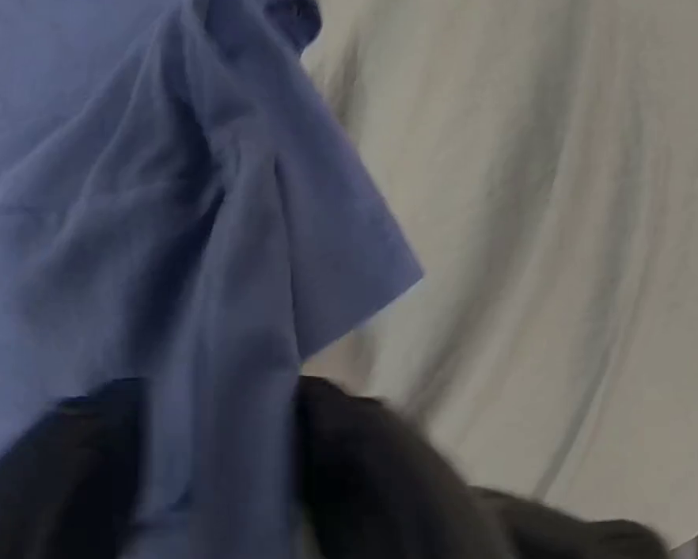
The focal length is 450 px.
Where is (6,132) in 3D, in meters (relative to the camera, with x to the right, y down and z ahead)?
(-0.138, -0.057, 0.138)

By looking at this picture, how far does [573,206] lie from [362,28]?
0.105m

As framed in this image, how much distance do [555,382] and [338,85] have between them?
0.433 feet

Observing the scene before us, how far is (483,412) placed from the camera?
0.148 metres

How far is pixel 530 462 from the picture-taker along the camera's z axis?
0.147m

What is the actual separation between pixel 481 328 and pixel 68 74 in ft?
0.613

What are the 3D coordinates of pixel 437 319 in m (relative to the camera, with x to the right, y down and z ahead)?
(0.030, 0.014, 0.150)

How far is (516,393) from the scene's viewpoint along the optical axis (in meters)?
0.149

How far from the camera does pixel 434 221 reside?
153mm

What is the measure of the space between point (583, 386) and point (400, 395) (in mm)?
67

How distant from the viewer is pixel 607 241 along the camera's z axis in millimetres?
155

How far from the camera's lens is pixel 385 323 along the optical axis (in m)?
0.149

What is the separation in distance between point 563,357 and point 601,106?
0.097 m

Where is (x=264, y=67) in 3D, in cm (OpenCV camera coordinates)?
(-2.6, -7.1, 13.7)

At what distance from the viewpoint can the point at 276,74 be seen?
0.137 m

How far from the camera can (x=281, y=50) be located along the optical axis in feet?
0.452

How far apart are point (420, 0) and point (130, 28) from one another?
4.84 inches

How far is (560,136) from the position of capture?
158 mm
